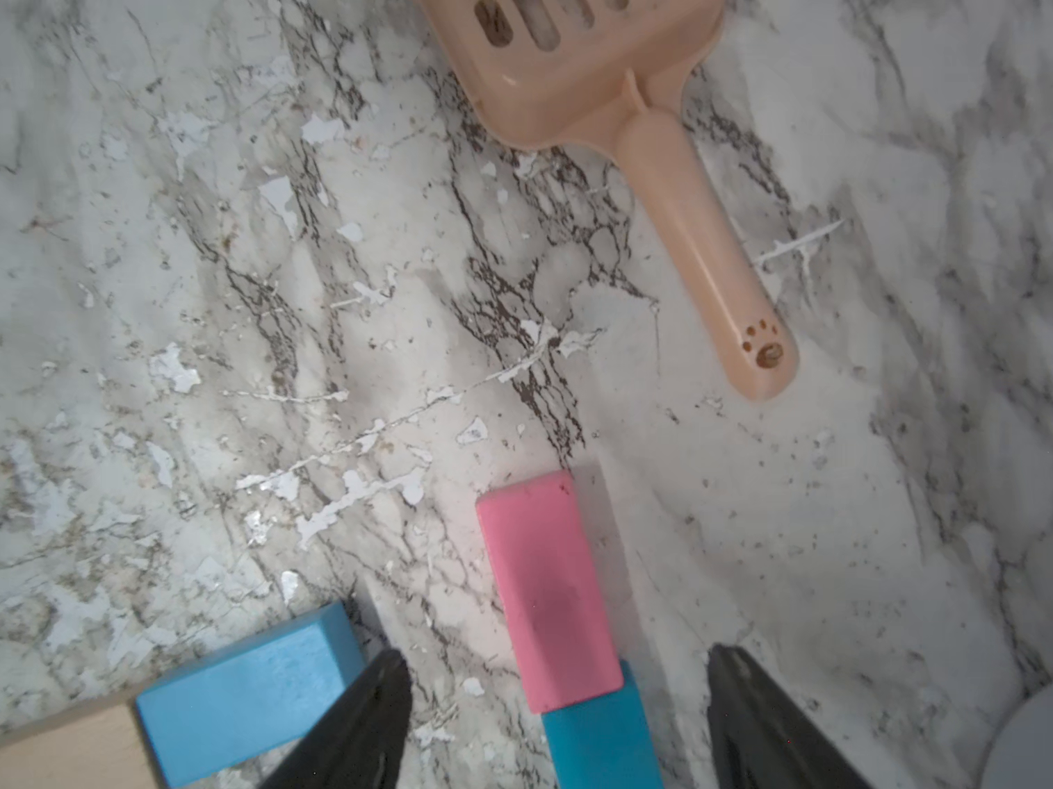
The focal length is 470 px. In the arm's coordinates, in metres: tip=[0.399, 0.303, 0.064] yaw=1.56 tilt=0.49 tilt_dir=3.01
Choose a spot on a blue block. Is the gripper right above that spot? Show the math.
Blue block: pixel (241, 701)
Spot straight below the gripper: (541, 604)
Offset right in the picture ≈ -0.087 m
Offset up in the picture ≈ -0.026 m
Picture right, in the arm's axes = (cos(yaw), sin(yaw)) = (cos(1.56), sin(1.56)) = (0.011, 1.000)
Picture up, in the arm's axes = (-sin(yaw), cos(yaw)) = (-1.000, 0.011)
Move = offset right × picture right + offset up × picture up = -0.087 × (0.011, 1.000) + (-0.026) × (-1.000, 0.011) = (0.025, -0.087) m
New position = tip + move = (0.399, 0.303) + (0.025, -0.087) = (0.424, 0.216) m
Distance to move = √(0.025² + (-0.087)²) = 0.091 m
Lined up (within 0.02 m)? 0.091 ≥ 0.02, so no
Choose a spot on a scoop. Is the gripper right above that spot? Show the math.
Scoop: pixel (570, 71)
Spot straight below the gripper: (541, 604)
Offset right in the picture ≈ 0.006 m
Offset up in the picture ≈ 0.136 m
Picture right, in the arm's axes = (cos(yaw), sin(yaw)) = (cos(1.56), sin(1.56)) = (0.011, 1.000)
Picture up, in the arm's axes = (-sin(yaw), cos(yaw)) = (-1.000, 0.011)
Move = offset right × picture right + offset up × picture up = 0.006 × (0.011, 1.000) + 0.136 × (-1.000, 0.011) = (-0.136, 0.007) m
New position = tip + move = (0.399, 0.303) + (-0.136, 0.007) = (0.263, 0.310) m
Distance to move = √((-0.136)² + 0.007²) = 0.136 m
Lined up (within 0.02 m)? 0.136 ≥ 0.02, so no
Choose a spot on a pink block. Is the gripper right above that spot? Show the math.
Pink block: pixel (542, 565)
Spot straight below the gripper: (541, 604)
Offset right in the picture ≈ 0.000 m
Offset up in the picture ≈ 0.011 m
Picture right, in the arm's axes = (cos(yaw), sin(yaw)) = (cos(1.56), sin(1.56)) = (0.011, 1.000)
Picture up, in the arm's axes = (-sin(yaw), cos(yaw)) = (-1.000, 0.011)
Move = offset right × picture right + offset up × picture up = 0.000 × (0.011, 1.000) + 0.011 × (-1.000, 0.011) = (-0.011, 0.000) m
New position = tip + move = (0.399, 0.303) + (-0.011, 0.000) = (0.388, 0.303) m
Distance to move = √((-0.011)² + 0.000²) = 0.011 m
Lined up (within 0.02 m)? 0.011 < 0.02, so yes
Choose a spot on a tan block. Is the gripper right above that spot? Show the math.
Tan block: pixel (65, 774)
Spot straight below the gripper: (541, 604)
Offset right in the picture ≈ -0.138 m
Offset up in the picture ≈ -0.045 m
Picture right, in the arm's axes = (cos(yaw), sin(yaw)) = (cos(1.56), sin(1.56)) = (0.011, 1.000)
Picture up, in the arm's axes = (-sin(yaw), cos(yaw)) = (-1.000, 0.011)
Move = offset right × picture right + offset up × picture up = -0.138 × (0.011, 1.000) + (-0.045) × (-1.000, 0.011) = (0.043, -0.138) m
New position = tip + move = (0.399, 0.303) + (0.043, -0.138) = (0.442, 0.165) m
Distance to move = √(0.043² + (-0.138)²) = 0.145 m
Lined up (within 0.02 m)? 0.145 ≥ 0.02, so no
